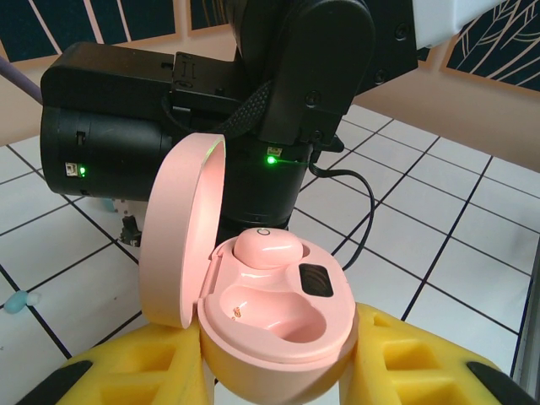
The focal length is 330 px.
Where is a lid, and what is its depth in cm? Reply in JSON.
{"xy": [184, 204], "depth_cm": 6.3}
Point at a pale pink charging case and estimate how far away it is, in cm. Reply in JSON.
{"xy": [274, 310], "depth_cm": 8.3}
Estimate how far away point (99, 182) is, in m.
0.148
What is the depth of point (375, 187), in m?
0.514
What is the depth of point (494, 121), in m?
0.657
